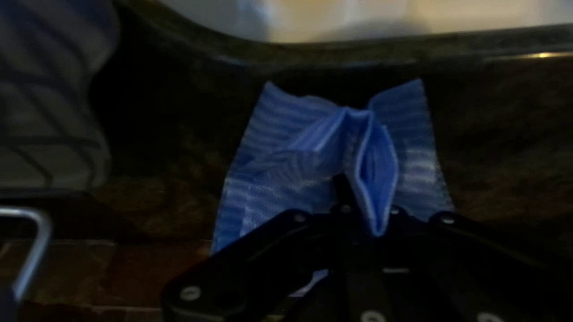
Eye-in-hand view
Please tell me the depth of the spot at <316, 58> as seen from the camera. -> 13.0 centimetres.
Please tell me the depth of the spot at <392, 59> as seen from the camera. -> 12.4 centimetres.
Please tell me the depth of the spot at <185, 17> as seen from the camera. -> 13.3 centimetres.
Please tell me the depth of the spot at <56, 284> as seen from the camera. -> 24.0 centimetres.
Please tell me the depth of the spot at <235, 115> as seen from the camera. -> 14.8 centimetres.
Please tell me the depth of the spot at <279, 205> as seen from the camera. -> 15.3 centimetres.
